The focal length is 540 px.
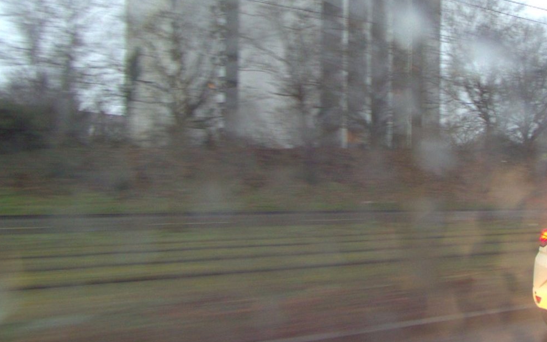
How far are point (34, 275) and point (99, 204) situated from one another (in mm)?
15434

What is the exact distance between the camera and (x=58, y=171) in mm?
24430

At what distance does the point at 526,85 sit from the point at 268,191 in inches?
675

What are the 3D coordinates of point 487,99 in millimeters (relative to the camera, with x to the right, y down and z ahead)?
(14083, -4530, 34687)

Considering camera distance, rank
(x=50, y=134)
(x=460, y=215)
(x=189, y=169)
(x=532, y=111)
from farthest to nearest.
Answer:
(x=532, y=111) → (x=189, y=169) → (x=50, y=134) → (x=460, y=215)

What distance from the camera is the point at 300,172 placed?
29.8 metres

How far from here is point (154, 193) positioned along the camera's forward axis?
24869mm

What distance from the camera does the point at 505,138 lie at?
41230 millimetres

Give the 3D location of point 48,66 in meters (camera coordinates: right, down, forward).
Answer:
(-9.52, -4.28, 24.12)

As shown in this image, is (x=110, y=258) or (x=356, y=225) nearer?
(x=110, y=258)

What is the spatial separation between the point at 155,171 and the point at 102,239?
14061 millimetres

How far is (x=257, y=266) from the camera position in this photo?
8239mm

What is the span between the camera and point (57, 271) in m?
7.87

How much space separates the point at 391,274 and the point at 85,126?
83.9 ft

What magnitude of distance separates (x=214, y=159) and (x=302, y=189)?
485 centimetres

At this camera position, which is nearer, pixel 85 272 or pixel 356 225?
pixel 85 272

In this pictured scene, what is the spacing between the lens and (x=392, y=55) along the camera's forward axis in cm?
666

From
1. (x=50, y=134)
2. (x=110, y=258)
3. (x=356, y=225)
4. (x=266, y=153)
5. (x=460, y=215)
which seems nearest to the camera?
(x=110, y=258)

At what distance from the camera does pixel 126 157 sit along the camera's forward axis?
26976 mm

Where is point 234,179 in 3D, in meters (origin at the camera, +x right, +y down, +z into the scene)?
(-1.94, 0.44, 27.68)

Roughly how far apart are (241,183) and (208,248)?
16880mm

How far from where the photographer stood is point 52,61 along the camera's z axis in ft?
80.1
